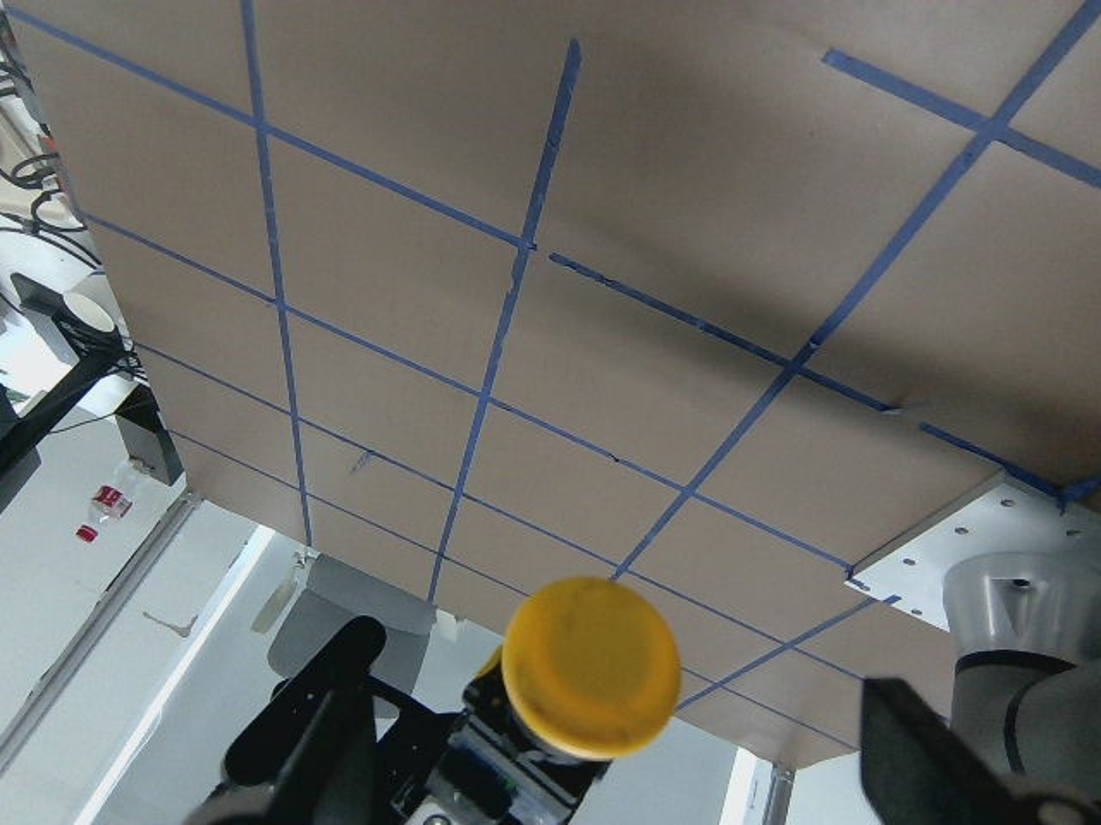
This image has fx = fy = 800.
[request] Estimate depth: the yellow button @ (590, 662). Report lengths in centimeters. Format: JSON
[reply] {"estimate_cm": 11.8}
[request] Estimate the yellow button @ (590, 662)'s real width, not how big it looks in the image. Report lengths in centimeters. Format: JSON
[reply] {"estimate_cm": 2.6}
